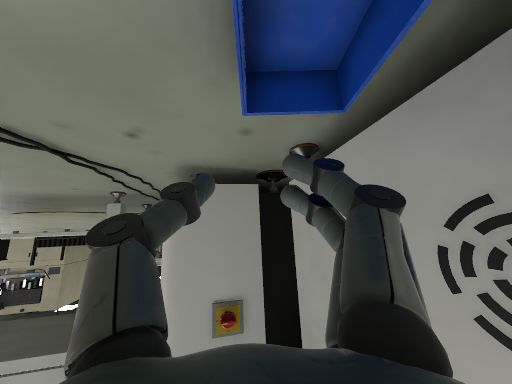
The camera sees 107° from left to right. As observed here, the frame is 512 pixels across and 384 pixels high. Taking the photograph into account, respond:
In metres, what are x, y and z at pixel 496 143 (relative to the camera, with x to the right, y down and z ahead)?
(0.195, -0.039, 0.154)

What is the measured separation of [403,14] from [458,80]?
82 millimetres

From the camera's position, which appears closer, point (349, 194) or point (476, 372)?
point (349, 194)

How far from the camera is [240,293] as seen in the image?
574 mm

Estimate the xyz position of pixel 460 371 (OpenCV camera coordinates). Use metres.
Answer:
(0.190, 0.167, 0.177)

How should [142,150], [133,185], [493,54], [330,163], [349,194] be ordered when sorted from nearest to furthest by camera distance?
1. [349,194]
2. [330,163]
3. [493,54]
4. [142,150]
5. [133,185]

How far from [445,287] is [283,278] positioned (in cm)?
61.5

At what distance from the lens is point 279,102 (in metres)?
0.267

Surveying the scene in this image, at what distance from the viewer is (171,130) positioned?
1.396ft

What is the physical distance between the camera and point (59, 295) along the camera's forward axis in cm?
380.1

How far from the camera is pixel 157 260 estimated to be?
671.0 centimetres

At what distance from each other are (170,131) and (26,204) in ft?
4.863

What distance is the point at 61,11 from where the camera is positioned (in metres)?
0.195

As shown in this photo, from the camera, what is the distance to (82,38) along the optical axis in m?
0.222

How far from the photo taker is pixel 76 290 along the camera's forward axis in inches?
167.80

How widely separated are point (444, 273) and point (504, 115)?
0.146 m

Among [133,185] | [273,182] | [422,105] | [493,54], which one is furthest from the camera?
[133,185]

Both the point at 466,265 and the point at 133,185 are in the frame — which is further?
the point at 133,185

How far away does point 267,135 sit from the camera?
0.467 meters

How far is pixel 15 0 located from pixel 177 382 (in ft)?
1.134

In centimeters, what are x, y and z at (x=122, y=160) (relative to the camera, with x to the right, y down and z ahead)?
(-40.7, -9.6, 57.9)

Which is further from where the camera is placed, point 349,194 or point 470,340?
point 470,340

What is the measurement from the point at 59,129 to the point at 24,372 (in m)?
1.057
